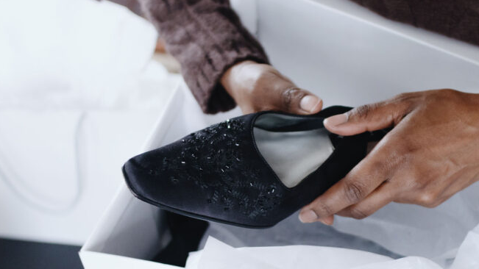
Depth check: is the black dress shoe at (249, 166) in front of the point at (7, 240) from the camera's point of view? Yes
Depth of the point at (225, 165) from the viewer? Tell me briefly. Looks like 60.2 centimeters.
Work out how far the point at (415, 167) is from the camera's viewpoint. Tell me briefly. Roughly 59.3 centimeters from the viewpoint.
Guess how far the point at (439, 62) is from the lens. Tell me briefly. Roughly 71.8 centimeters from the viewpoint.
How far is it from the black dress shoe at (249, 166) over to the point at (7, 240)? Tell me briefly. Estimated: 39.2 centimeters.
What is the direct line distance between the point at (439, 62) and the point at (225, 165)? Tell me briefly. roughly 22.0 centimeters
